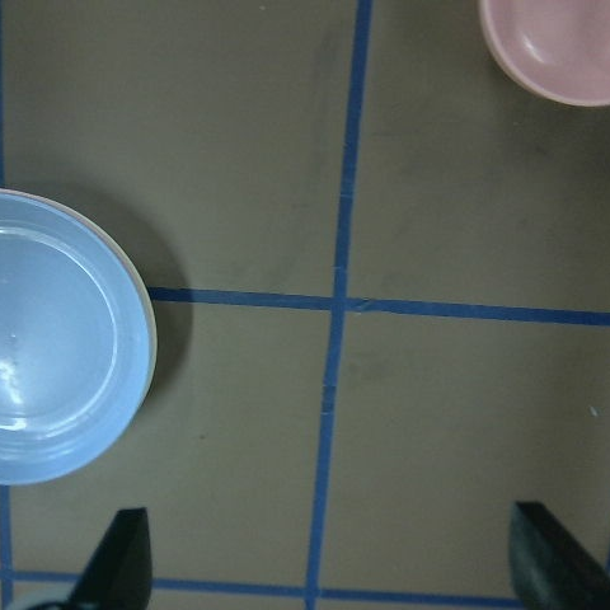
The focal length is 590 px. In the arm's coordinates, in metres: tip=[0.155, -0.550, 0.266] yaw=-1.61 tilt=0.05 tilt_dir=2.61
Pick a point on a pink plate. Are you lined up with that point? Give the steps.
Pink plate: pixel (575, 51)
Going straight down, the gripper lands at: (309, 332)
Gap right in the picture ≈ 0.177 m
Gap up in the picture ≈ 0.188 m
Picture right, in the arm's axes = (cos(yaw), sin(yaw)) = (cos(-1.61), sin(-1.61)) = (-0.039, -0.999)
Picture up, in the arm's axes = (-sin(yaw), cos(yaw)) = (0.999, -0.039)
Move = gap right × picture right + gap up × picture up = 0.177 × (-0.039, -0.999) + 0.188 × (0.999, -0.039) = (0.181, -0.184) m
Goal = tip + move = (0.155, -0.550) + (0.181, -0.184) = (0.336, -0.734) m
Distance to move = √(0.181² + (-0.184)²) = 0.258 m
Lined up (within 0.02 m)? 0.258 ≥ 0.02, so no
